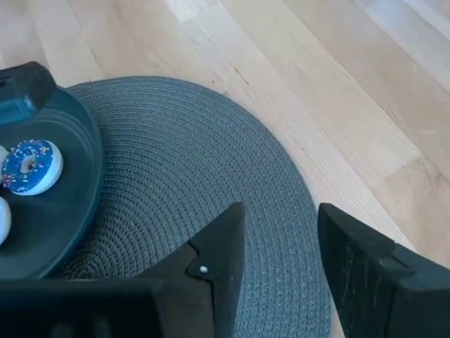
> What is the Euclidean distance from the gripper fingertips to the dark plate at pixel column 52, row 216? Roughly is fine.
About 23 centimeters
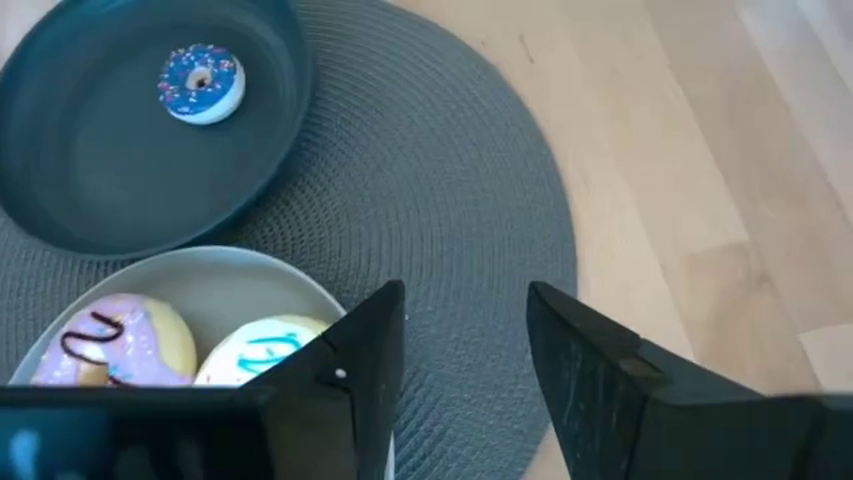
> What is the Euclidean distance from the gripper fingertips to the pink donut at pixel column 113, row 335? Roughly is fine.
About 18 centimeters
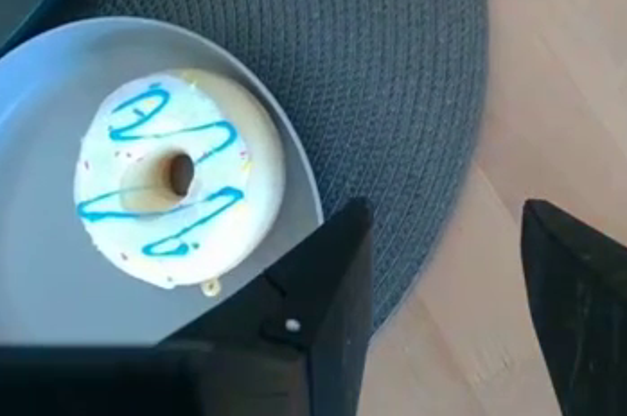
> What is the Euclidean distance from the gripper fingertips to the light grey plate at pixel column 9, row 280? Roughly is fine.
About 25 centimeters
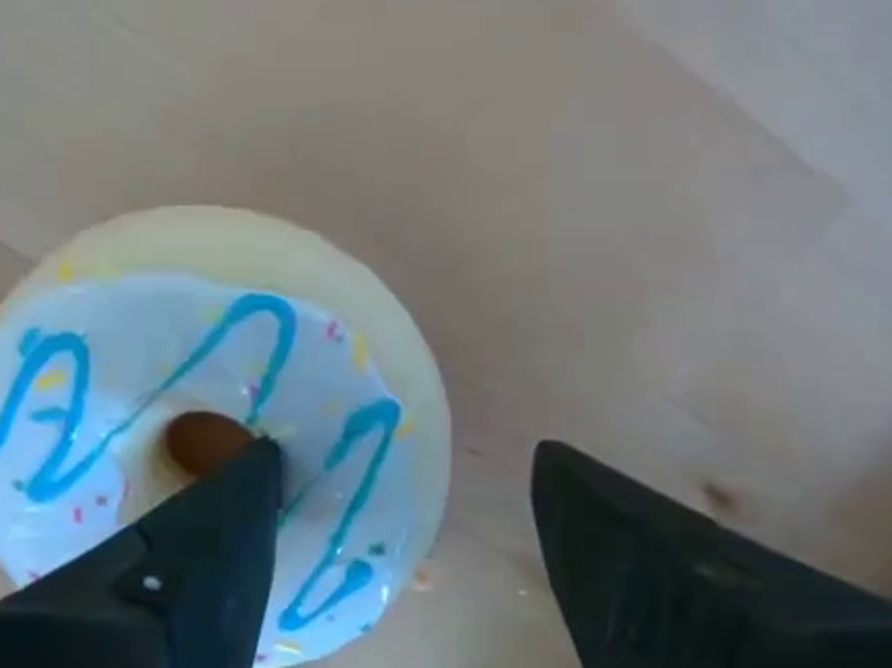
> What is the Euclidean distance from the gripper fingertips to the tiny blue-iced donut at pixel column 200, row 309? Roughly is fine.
About 4 centimeters
